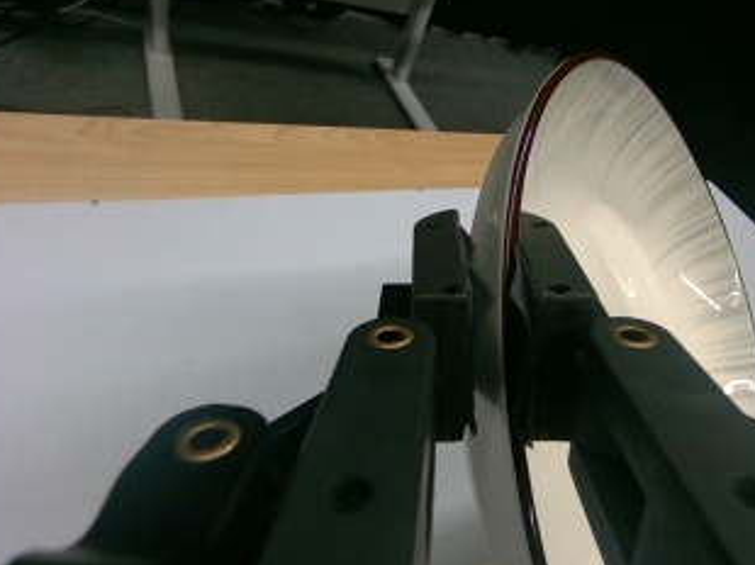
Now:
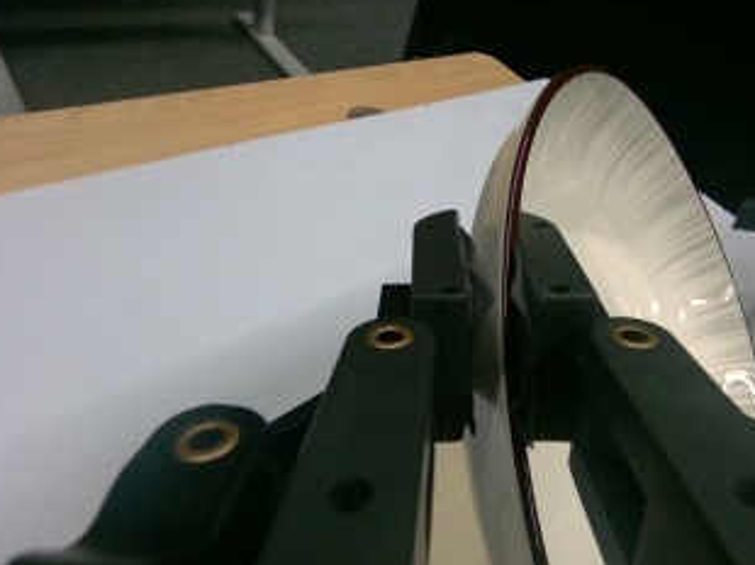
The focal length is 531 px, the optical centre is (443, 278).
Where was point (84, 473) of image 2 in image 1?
hidden
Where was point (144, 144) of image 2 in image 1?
[338, 173]
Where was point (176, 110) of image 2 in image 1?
[367, 145]
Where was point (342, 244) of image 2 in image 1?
hidden
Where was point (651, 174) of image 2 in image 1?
moved
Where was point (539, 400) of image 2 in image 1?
on the gripper
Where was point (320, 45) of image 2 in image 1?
[446, 99]
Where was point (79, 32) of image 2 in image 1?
[239, 50]
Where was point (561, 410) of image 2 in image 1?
on the gripper
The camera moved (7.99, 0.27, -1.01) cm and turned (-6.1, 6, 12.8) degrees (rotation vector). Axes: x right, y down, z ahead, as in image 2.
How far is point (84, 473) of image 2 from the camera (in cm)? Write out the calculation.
Match in image 1: hidden, so can't triangulate
Depth: about 21.8 cm
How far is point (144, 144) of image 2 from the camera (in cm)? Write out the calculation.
Match in image 1: (338, 173)
Lens distortion: small
With the camera's turn undone = (338, 173) rotated by (6.1, -6, -12.8) degrees = (247, 143)
Parallax in x = 247 - 144 = 103 px
Pixels from centre = 247 - 443 = -196 px
Depth = (focal length * move right - pixels from centre * move ahead) / parallax = (531 * 7.99 - (-196) * (-1.01)) / 103 = (4242.69 - 197.96) / 103 = 4044.73 / 103 = 39.3 cm
